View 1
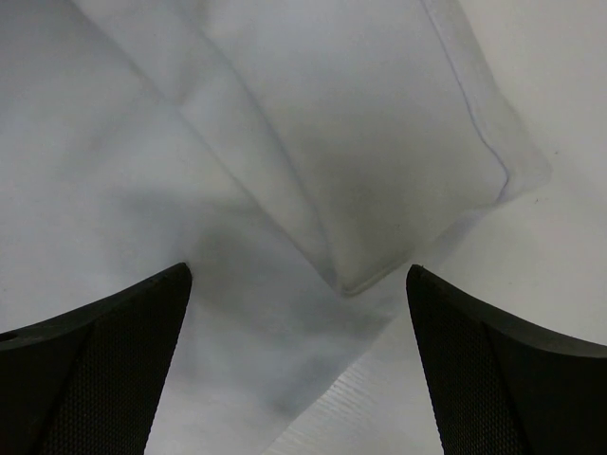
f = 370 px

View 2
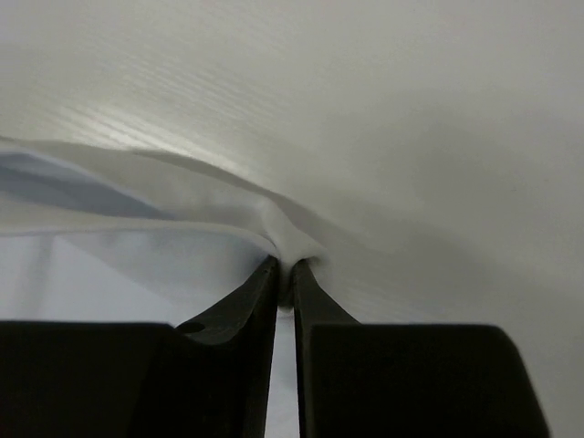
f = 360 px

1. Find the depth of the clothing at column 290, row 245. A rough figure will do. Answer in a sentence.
Relative to the camera, the clothing at column 290, row 245 sits at a depth of 169 millimeters.
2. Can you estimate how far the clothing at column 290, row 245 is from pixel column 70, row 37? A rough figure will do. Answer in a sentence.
Measured in 3D, the distance from pixel column 70, row 37 to the clothing at column 290, row 245 is 139 millimeters.
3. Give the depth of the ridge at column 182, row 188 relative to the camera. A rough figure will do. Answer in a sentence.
The distance from the camera to the ridge at column 182, row 188 is 162 millimeters.
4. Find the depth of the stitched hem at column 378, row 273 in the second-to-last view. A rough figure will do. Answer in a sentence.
Seen from the camera, the stitched hem at column 378, row 273 in the second-to-last view lies at a depth of 163 millimeters.
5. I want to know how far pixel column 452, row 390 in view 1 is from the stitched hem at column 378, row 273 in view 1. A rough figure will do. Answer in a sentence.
Taking depth into account, pixel column 452, row 390 in view 1 and the stitched hem at column 378, row 273 in view 1 are 68 millimeters apart.
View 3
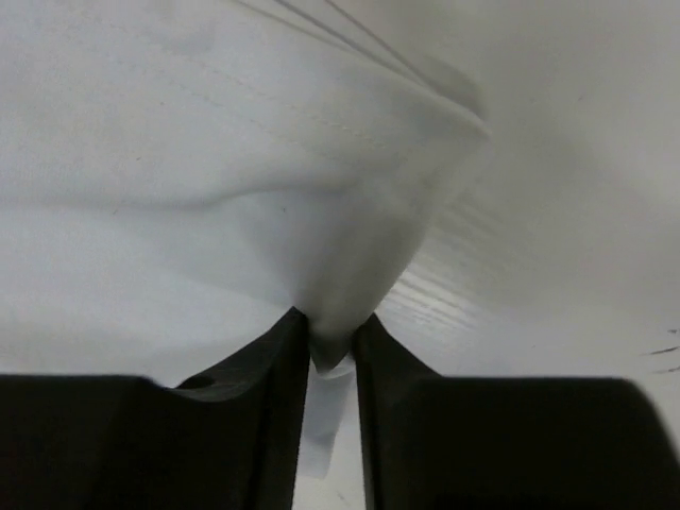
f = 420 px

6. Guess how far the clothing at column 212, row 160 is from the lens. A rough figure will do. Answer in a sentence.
The distance between the lens and the clothing at column 212, row 160 is 122 millimeters.
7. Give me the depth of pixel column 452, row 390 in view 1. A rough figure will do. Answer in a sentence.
The camera sees pixel column 452, row 390 in view 1 at a depth of 99 millimeters.
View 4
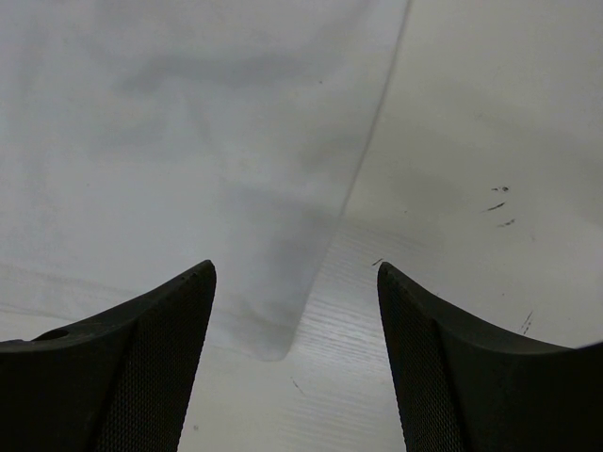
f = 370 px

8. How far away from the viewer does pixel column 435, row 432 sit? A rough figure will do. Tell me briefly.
Pixel column 435, row 432 is at a depth of 80 millimeters.
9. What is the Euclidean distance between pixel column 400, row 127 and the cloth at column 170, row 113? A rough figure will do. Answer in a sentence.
The direct distance between pixel column 400, row 127 and the cloth at column 170, row 113 works out to 125 millimeters.
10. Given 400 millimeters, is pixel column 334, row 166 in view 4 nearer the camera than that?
yes
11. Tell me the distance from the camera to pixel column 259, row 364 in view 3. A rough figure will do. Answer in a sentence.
The photo places pixel column 259, row 364 in view 3 at a depth of 85 millimeters.
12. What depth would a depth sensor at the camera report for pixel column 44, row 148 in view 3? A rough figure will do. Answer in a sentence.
The depth of pixel column 44, row 148 in view 3 is 118 millimeters.
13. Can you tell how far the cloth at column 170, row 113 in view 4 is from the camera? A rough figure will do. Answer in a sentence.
The cloth at column 170, row 113 in view 4 sits 191 millimeters from the camera.
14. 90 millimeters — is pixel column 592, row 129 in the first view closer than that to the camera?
no
